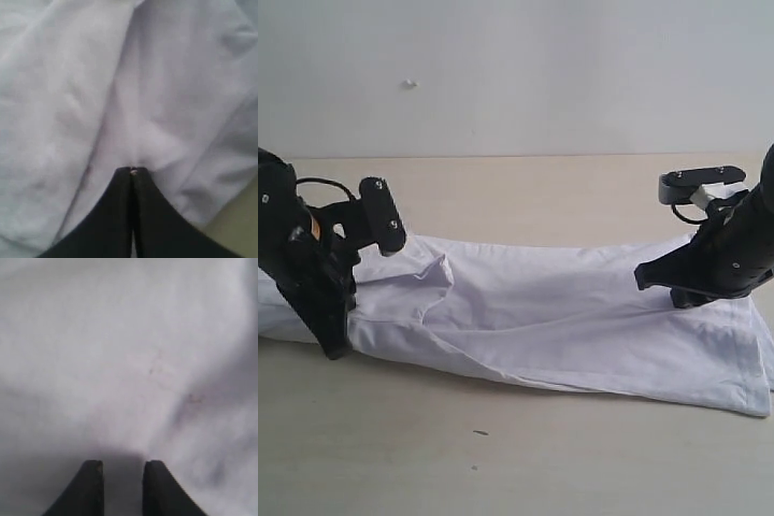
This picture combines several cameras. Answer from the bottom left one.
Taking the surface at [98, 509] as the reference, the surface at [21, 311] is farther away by 2.2 cm.
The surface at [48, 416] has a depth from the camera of 12.0 cm.
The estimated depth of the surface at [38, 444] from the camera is 12.1 cm.
